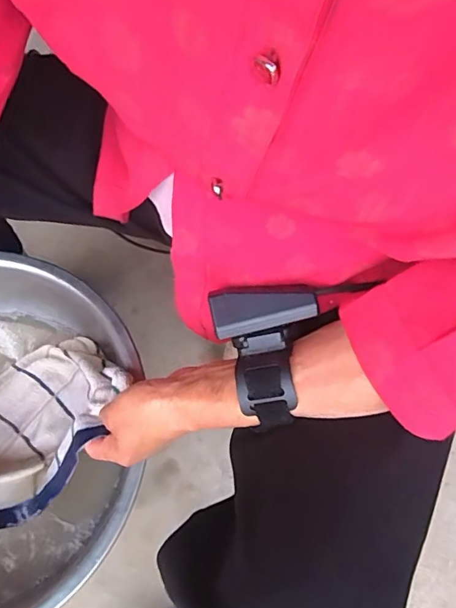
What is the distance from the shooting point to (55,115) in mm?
388

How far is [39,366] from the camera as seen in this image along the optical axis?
1.668ft

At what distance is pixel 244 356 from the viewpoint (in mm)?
319

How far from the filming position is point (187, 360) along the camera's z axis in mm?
716

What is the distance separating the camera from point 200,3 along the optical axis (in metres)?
0.179

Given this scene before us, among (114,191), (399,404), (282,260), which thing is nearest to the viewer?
(399,404)

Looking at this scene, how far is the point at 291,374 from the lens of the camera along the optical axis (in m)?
0.298

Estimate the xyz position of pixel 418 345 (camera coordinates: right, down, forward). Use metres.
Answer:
(0.102, 0.024, 0.267)

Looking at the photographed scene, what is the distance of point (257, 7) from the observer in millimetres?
169

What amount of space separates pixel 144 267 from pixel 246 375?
51.3 centimetres

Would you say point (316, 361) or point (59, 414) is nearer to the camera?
point (316, 361)

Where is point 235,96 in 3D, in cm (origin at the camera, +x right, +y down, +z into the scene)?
(0.2, -8.3, 20.0)

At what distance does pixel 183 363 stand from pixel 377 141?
0.556 meters

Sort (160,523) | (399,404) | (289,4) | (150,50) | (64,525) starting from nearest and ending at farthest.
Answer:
1. (289,4)
2. (150,50)
3. (399,404)
4. (64,525)
5. (160,523)

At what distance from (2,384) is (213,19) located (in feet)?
1.456

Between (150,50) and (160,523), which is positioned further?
(160,523)

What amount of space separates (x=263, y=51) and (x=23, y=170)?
27.4 centimetres

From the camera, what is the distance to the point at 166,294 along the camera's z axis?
761 millimetres

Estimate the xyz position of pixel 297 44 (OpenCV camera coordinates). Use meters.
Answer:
(0.023, -0.088, 0.171)

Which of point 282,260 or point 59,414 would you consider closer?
point 282,260

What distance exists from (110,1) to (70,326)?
0.393m

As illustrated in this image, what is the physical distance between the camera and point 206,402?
0.310 m

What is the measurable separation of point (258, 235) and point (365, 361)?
10.3 centimetres
